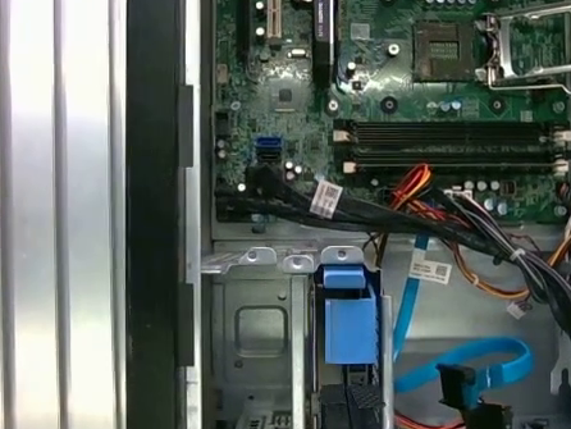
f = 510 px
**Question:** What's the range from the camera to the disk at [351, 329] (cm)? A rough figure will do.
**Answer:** 20 cm

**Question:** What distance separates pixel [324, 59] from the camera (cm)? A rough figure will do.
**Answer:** 28 cm

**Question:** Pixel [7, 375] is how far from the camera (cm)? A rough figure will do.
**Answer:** 37 cm

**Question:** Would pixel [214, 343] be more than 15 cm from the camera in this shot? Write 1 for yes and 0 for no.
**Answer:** 1

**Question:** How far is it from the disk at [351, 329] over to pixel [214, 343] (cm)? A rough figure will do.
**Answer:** 18 cm

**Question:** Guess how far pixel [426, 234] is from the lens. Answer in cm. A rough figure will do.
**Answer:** 28 cm

